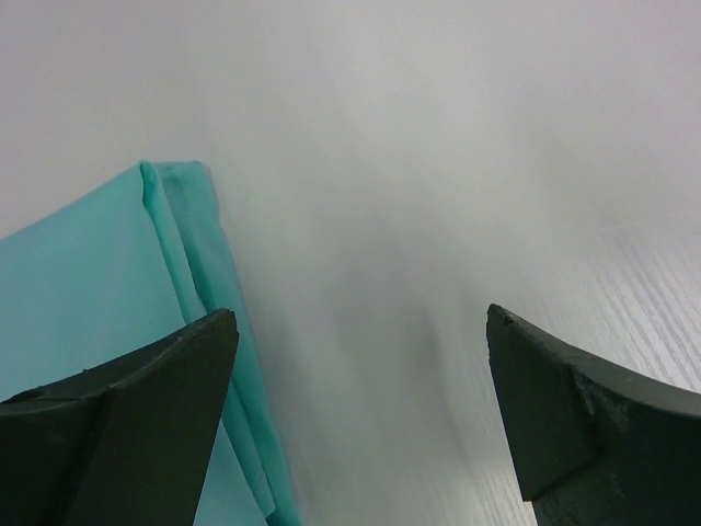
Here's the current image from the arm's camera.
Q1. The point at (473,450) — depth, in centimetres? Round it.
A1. 18 centimetres.

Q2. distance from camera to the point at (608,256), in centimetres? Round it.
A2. 18 centimetres.

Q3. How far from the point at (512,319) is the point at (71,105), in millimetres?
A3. 291 millimetres.

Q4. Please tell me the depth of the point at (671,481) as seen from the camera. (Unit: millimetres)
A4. 60 millimetres.

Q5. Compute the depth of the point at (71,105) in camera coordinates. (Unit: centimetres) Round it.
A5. 27 centimetres.

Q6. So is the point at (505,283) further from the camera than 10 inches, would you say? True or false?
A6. False.

